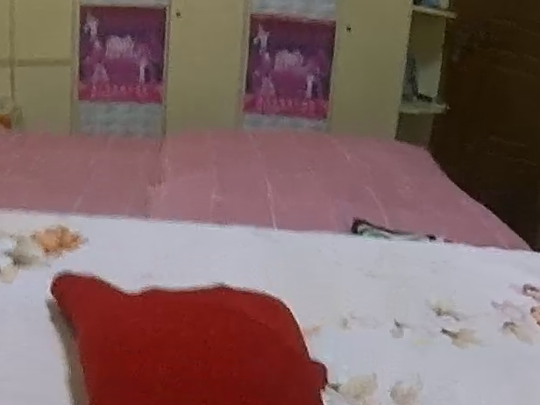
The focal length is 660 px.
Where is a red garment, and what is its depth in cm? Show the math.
Position in the image: (202, 385)
Edge pixels: (86, 397), (308, 354)
Size in pixels = √((308 − 86)² + (397 − 354)²) = 226 px
True size ≈ 18.0 cm
Depth = focal length × true size ÷ size in pixels = 660 × 18.0 ÷ 226 = 52.6 cm
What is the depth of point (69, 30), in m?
2.789
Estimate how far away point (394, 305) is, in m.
0.712
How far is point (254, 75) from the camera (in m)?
2.895
